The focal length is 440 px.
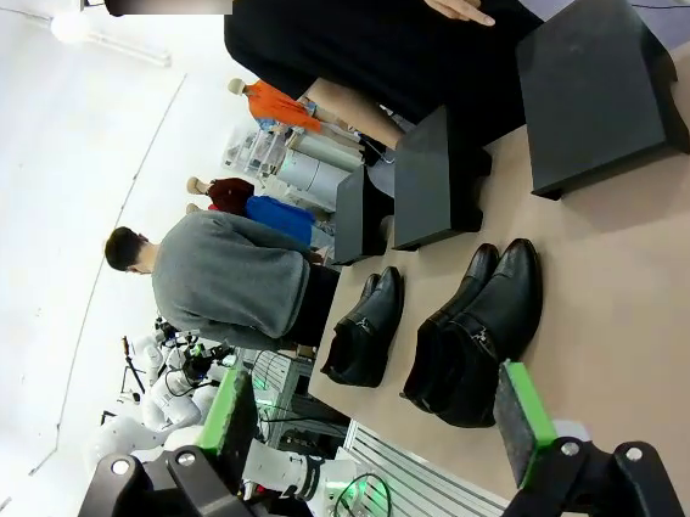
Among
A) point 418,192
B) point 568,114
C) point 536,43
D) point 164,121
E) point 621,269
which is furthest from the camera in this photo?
point 164,121

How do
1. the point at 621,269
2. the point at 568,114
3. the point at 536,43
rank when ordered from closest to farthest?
the point at 621,269 < the point at 568,114 < the point at 536,43

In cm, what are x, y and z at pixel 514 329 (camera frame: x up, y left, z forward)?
(-9.1, -21.7, 53.4)

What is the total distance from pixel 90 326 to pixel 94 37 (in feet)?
13.190

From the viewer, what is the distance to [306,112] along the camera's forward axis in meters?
4.488

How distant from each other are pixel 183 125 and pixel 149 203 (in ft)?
3.866

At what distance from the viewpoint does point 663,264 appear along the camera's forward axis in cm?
38.2

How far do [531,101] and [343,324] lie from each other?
58.5 centimetres

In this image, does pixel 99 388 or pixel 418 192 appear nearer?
pixel 418 192

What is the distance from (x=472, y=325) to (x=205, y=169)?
5535 mm

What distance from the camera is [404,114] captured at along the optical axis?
0.935 metres

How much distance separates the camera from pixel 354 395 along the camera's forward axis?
99.3 centimetres

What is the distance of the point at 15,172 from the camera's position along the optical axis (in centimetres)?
423.3

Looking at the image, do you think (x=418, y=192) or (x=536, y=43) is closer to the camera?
(x=536, y=43)

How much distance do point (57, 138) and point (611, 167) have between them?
588.6cm

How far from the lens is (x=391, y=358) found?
0.897 metres

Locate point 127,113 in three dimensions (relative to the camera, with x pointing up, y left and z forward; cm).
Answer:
(191.5, 290.9, 515.4)

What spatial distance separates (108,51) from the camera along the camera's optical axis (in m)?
5.101

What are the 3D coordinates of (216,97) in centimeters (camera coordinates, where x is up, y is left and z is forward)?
(226.1, 183.4, 576.6)

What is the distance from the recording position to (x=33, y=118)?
4.423 meters

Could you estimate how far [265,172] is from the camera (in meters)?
5.945

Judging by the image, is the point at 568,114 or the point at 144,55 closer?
the point at 568,114

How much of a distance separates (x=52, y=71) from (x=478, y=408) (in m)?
6.405
